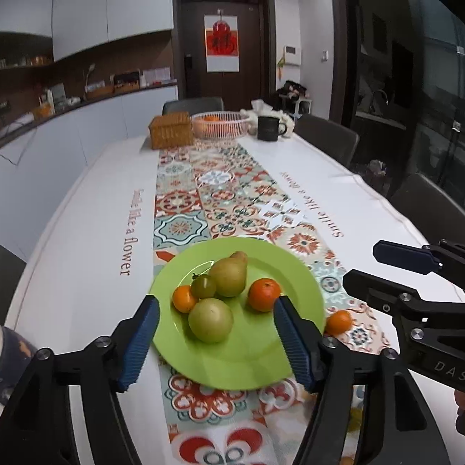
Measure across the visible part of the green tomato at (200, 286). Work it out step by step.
Physical size: about 2.9 cm
Endpoints: (190, 286), (216, 286)
Size in the image = 216 - 190 = 26 px
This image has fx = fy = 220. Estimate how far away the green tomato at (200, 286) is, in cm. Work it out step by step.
Depth = focal length * physical size / size in the image = 220 * 2.9 / 26 = 24.5 cm
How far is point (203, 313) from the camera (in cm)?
21.6
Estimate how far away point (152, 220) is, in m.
0.41
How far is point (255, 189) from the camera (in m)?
0.49
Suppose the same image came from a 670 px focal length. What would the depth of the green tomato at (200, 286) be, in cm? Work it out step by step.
Depth = focal length * physical size / size in the image = 670 * 2.9 / 26 = 74.7 cm
